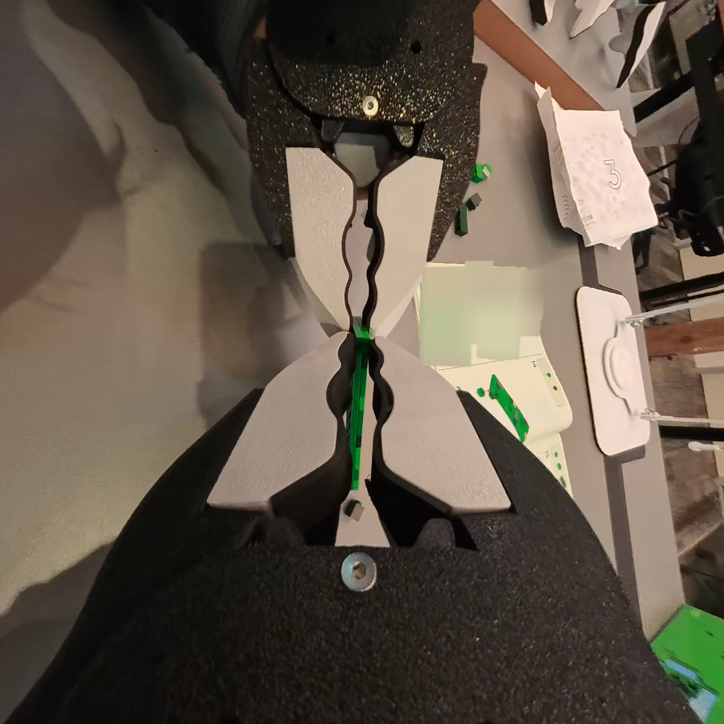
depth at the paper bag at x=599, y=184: 379 mm
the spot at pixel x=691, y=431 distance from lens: 1157 mm
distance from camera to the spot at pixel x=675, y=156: 2925 mm
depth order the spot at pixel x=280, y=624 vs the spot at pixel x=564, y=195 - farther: the spot at pixel x=564, y=195
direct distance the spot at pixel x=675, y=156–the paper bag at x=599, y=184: 4119 mm
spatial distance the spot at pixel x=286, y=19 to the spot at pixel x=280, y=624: 162 mm
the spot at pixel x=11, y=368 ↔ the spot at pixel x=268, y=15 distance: 178 mm
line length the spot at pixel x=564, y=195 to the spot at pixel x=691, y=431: 1368 mm
